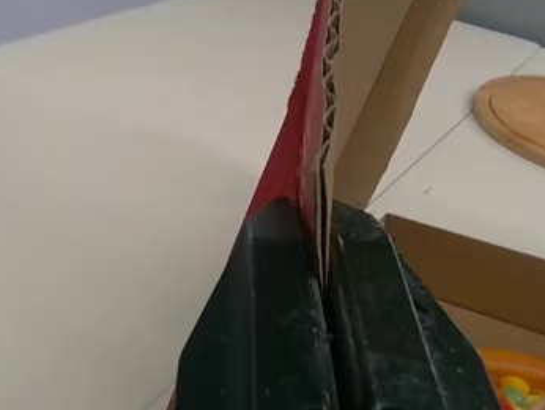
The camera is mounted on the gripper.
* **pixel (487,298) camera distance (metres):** 0.34
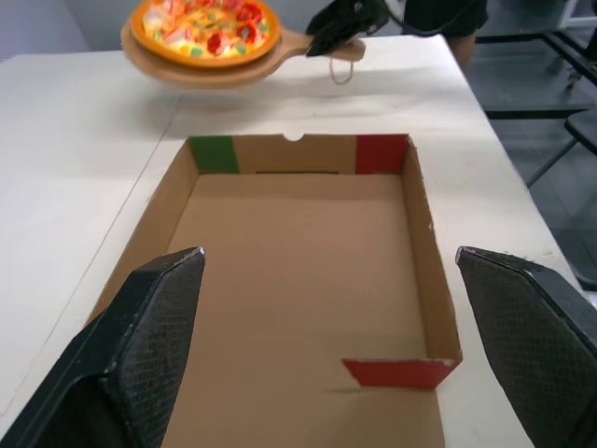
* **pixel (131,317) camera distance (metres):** 0.06
